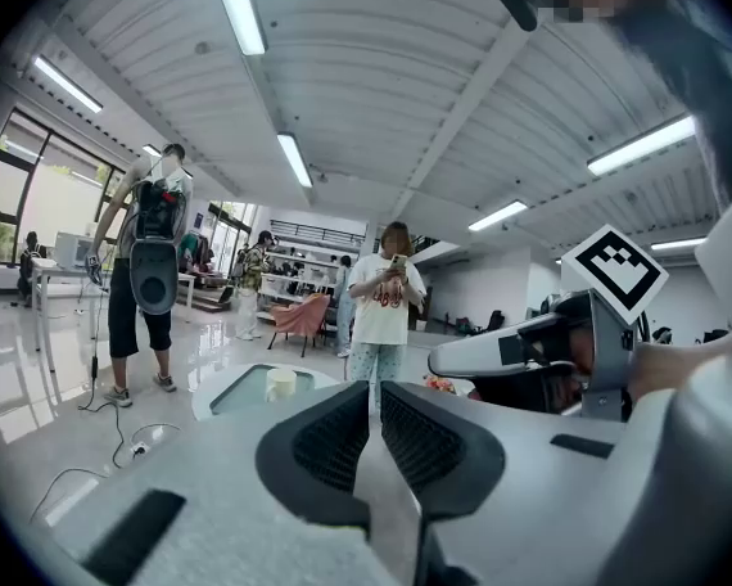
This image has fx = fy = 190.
How far from the camera would you say the spot at pixel (420, 341) is (metres)? No need to be exact.
Answer:
4.3
the spot at pixel (231, 139) vs the spot at pixel (525, 387), which is further away
Answer:
spot at pixel (231, 139)
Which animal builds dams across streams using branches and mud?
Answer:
The beaver builds dams from branches and mud.
What's the depth to the cup at (281, 381) (metres)? No need to be exact.
Answer:
0.5
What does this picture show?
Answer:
It shows a bright indoor workspace seen from a gripper, with a person looking at a phone in front of a table and other people standing farther back.
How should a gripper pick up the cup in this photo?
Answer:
Grip it gently around its sides and keep it upright in case there is something in it.
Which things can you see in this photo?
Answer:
There are black gripper jaws, a cup, a tray, a black-and-white square marker, several people, a phone, a backpack, cables, tables and ceiling lights.
